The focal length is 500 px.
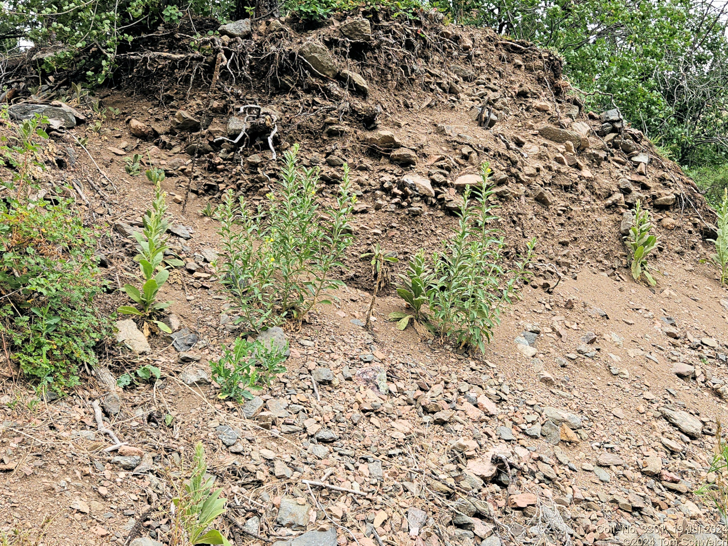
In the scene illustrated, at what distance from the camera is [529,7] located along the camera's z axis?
933 cm

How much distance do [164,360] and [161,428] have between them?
1.95ft

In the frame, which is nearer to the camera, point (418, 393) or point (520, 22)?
point (418, 393)

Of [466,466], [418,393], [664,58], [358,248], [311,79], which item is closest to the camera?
[466,466]

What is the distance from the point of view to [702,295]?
577 cm

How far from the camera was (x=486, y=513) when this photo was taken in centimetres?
265

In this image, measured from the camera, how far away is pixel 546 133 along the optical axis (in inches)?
255

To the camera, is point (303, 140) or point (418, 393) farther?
point (303, 140)

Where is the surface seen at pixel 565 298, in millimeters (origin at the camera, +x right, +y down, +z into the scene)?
(2020, 253, 5004)

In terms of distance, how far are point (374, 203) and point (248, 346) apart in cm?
217

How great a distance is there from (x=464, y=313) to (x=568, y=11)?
836 centimetres

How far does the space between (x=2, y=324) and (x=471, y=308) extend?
10.0 feet

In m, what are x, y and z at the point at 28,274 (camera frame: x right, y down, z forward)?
(-1.97, 0.01, 2.94)

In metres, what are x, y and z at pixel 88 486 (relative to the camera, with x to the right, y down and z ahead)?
(-1.26, 0.98, 2.29)

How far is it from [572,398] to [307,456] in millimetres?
2167

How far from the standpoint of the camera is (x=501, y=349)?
4152mm

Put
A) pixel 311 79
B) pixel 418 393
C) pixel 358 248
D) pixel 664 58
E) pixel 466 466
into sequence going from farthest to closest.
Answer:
1. pixel 664 58
2. pixel 311 79
3. pixel 358 248
4. pixel 418 393
5. pixel 466 466

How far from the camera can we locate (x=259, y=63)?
18.4ft

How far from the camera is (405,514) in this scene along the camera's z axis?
2553mm

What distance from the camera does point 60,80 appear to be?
5.93 m

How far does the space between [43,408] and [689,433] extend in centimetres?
425

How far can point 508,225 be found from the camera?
525 centimetres

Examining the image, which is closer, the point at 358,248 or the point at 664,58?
the point at 358,248
